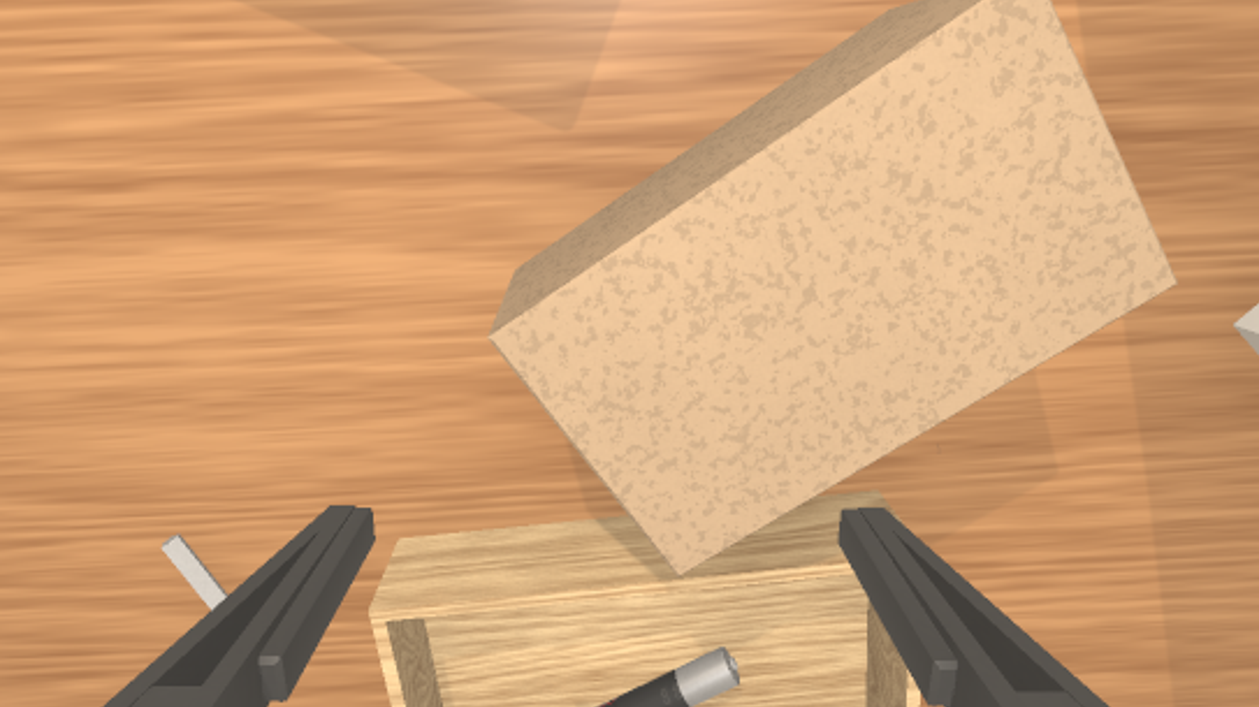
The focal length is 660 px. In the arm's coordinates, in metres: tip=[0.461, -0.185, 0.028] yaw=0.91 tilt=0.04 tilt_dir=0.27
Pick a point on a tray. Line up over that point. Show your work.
Tray: pixel (634, 638)
Where the gripper would land: (598, 397)
Error right in the image ~ 0.011 m
Error up in the image ~ -0.100 m
Image right, in the arm's axes = (cos(yaw), sin(yaw)) = (cos(0.91), sin(0.91)) = (0.614, 0.790)
Image up, in the arm's axes = (-sin(yaw), cos(yaw)) = (-0.790, 0.614)
Move = error right * image right + error up * image up = 0.011 * (0.614, 0.790) + (-0.100) * (-0.790, 0.614) = (0.086, -0.053) m
Target = tip + move = (0.461, -0.185) + (0.086, -0.053) = (0.547, -0.238) m
Distance to move = sqrt(0.086**2 + (-0.053)**2) = 0.101 m
Lined up before moving (within 0.02 m)? 0.101 >= 0.02, so no
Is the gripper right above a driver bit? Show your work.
Driver bit: pixel (193, 571)
Where the gripper would land: (598, 397)
Error right in the image ~ -0.111 m
Error up in the image ~ -0.072 m
Image right, in the arm's axes = (cos(yaw), sin(yaw)) = (cos(0.91), sin(0.91)) = (0.614, 0.790)
Image up, in the arm's axes = (-sin(yaw), cos(yaw)) = (-0.790, 0.614)
Move = error right * image right + error up * image up = -0.111 * (0.614, 0.790) + (-0.072) * (-0.790, 0.614) = (-0.011, -0.132) m
Target = tip + move = (0.461, -0.185) + (-0.011, -0.132) = (0.450, -0.317) m
Distance to move = sqrt((-0.011)**2 + (-0.132)**2) = 0.132 m
Lined up (within 0.02 m)? 0.132 >= 0.02, so no
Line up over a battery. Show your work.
Battery: pixel (678, 687)
Where the gripper would land: (598, 397)
Error right in the image ~ 0.023 m
Error up in the image ~ -0.109 m
Image right, in the arm's axes = (cos(yaw), sin(yaw)) = (cos(0.91), sin(0.91)) = (0.614, 0.790)
Image up, in the arm's axes = (-sin(yaw), cos(yaw)) = (-0.790, 0.614)
Move = error right * image right + error up * image up = 0.023 * (0.614, 0.790) + (-0.109) * (-0.790, 0.614) = (0.100, -0.049) m
Target = tip + move = (0.461, -0.185) + (0.100, -0.049) = (0.561, -0.234) m
Distance to move = sqrt(0.100**2 + (-0.049)**2) = 0.111 m
Lined up before moving (within 0.02 m)? 0.111 >= 0.02, so no
